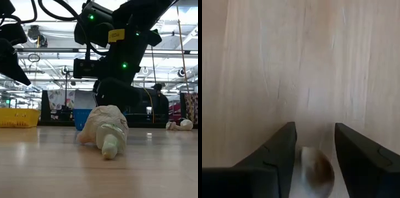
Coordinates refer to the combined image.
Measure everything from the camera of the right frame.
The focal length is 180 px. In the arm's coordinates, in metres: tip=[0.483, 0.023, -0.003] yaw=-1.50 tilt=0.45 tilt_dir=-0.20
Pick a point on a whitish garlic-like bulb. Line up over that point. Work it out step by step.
Whitish garlic-like bulb: pixel (316, 168)
Going straight down, the gripper lands at: (315, 130)
Gap right in the image ≈ -0.002 m
Gap up in the image ≈ -0.019 m
Image right, in the arm's axes = (cos(yaw), sin(yaw)) = (cos(-1.50), sin(-1.50)) = (0.071, -0.997)
Image up, in the arm's axes = (-sin(yaw), cos(yaw)) = (0.997, 0.071)
Move = gap right × image right + gap up × image up = -0.002 × (0.071, -0.997) + (-0.019) × (0.997, 0.071) = (-0.019, 0.001) m
Target = tip + move = (0.483, 0.023) + (-0.019, 0.001) = (0.464, 0.024) m
Distance to move = √((-0.019)² + 0.001²) = 0.019 m
Lined up before the move (within 0.02 m)? 0.019 < 0.02, so yes
